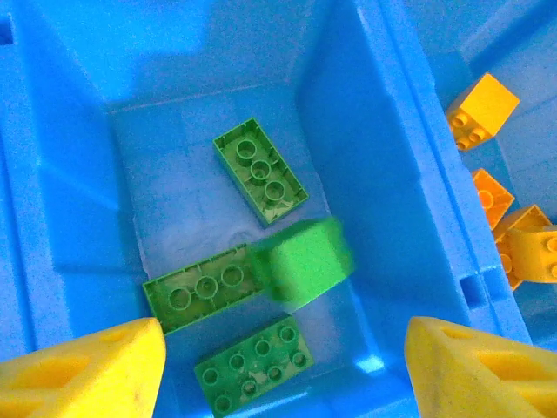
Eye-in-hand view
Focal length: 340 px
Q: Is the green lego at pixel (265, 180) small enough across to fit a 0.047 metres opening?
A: yes
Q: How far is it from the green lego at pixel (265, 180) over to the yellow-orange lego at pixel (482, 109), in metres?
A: 0.161 metres
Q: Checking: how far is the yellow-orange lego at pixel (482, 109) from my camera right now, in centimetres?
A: Somewhere near 23.8 centimetres.
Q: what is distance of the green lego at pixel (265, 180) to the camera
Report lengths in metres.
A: The depth is 0.217 metres.
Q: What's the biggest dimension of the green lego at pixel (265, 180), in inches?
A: It's about 2.5 inches long.
